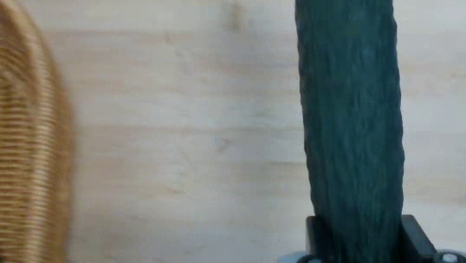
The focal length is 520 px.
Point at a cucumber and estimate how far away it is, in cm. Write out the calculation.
Position in the image: (345, 22)
Edges: (306, 154), (401, 148)
Apparent size = sqrt((401 - 306)^2 + (154 - 148)^2) = 95 px
Real size ≈ 3.3 cm
Distance = focal length * real size / apparent size = 520 * 3.3 / 95 = 18.1 cm
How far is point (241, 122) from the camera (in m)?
0.370
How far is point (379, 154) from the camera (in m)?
0.177
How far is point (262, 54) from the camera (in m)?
0.379
